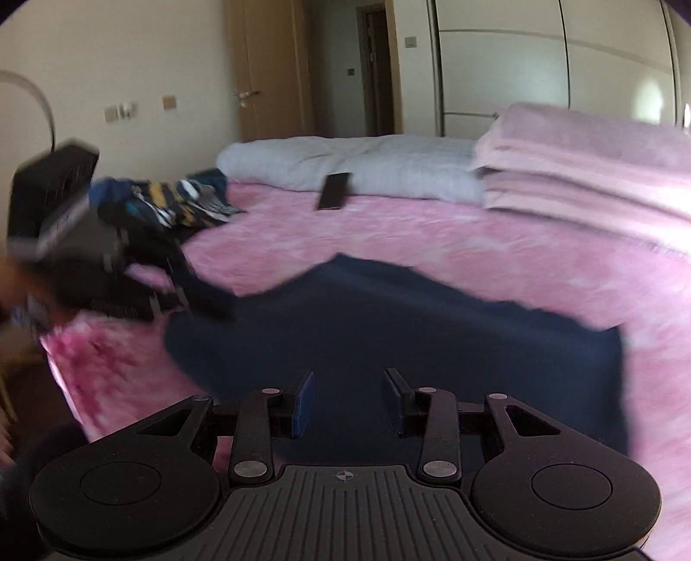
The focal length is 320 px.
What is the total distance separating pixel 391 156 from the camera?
800 mm

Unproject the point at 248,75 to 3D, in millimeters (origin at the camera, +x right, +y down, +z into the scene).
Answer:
(-637, -1458, 1643)

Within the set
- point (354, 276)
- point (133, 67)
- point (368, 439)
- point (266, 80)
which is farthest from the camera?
point (266, 80)

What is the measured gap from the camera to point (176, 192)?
2.219ft

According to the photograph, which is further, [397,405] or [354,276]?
[354,276]

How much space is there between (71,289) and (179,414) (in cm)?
17.9

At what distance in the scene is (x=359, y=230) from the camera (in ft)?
1.96

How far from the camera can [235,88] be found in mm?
1649

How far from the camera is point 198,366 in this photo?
0.952 ft

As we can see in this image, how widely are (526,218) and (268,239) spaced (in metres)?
0.55

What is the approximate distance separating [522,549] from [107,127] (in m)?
1.98

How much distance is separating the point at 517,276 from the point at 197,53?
214.1 centimetres

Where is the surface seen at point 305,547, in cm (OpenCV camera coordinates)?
(-0.6, 3.7, 3.8)

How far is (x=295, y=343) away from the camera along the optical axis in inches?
12.41

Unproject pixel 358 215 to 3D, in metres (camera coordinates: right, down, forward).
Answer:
(0.023, -0.182, 0.675)

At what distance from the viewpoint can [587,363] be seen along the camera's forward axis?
25.2 centimetres

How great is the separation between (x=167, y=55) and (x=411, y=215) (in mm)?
1824

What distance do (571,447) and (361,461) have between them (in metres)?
0.16

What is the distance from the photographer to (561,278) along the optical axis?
0.40m

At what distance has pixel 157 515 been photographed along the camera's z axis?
0.04 meters

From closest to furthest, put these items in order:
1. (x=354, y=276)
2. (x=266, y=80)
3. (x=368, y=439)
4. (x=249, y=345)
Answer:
(x=368, y=439), (x=249, y=345), (x=354, y=276), (x=266, y=80)

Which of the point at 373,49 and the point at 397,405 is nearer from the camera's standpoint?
the point at 397,405

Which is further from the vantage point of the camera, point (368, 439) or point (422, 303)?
point (422, 303)
